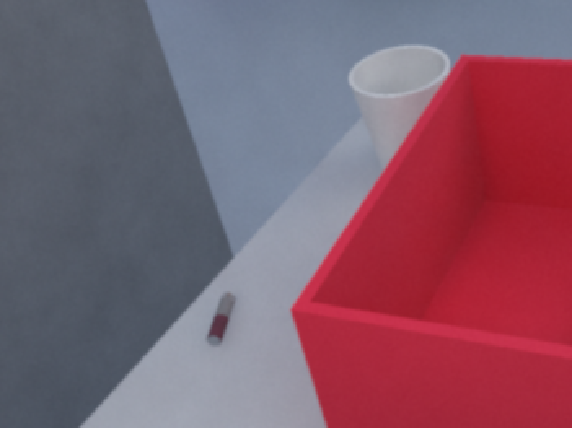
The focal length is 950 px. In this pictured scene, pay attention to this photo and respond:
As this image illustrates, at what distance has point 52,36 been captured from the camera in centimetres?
93.0

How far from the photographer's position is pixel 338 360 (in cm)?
48.6

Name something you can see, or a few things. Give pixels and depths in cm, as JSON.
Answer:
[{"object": "battery", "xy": [220, 319], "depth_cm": 65.6}, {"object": "cup", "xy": [396, 78], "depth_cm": 76.8}]

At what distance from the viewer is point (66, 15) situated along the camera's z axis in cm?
93.9

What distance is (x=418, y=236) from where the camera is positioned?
59.7cm

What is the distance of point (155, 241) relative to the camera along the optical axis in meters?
1.094
